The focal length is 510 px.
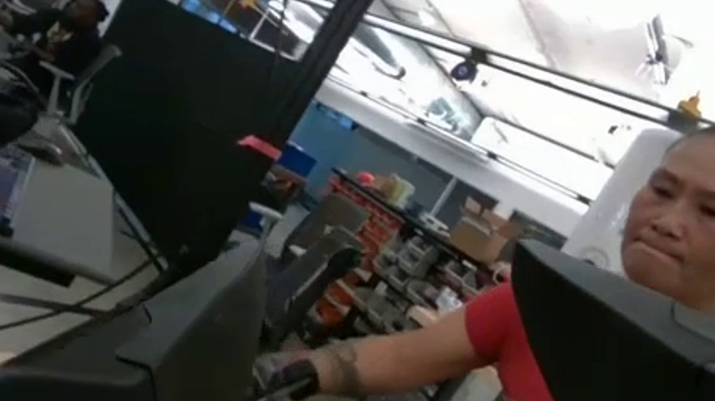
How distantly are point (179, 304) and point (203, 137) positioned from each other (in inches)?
144.44

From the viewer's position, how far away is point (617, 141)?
181.79 inches

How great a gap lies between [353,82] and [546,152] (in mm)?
2025

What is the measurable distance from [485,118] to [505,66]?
201.6 centimetres

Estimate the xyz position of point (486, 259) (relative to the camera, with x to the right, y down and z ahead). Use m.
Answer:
(0.884, 0.400, 3.541)

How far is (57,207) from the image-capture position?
1087mm

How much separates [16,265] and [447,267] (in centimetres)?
299.0

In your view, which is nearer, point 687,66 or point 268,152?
point 268,152

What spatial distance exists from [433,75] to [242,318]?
5269mm

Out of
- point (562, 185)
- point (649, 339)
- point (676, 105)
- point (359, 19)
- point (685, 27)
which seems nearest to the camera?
point (649, 339)

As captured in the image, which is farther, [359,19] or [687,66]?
[687,66]

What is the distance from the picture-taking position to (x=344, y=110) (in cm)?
522.9

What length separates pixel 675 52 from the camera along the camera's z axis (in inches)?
128.02

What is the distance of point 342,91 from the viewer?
5.233m

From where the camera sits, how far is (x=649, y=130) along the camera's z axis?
2.674m

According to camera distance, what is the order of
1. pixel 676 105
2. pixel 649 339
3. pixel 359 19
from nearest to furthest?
pixel 649 339 → pixel 359 19 → pixel 676 105

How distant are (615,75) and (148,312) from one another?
4558 millimetres

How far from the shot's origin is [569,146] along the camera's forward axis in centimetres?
483.2

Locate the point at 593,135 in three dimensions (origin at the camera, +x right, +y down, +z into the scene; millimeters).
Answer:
(2184, -606, 4729)

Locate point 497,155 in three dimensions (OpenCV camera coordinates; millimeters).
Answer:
(1367, -440, 4991)

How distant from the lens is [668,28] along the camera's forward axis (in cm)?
301.5

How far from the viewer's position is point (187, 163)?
139.35 inches

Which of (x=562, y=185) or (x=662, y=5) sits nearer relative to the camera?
(x=662, y=5)
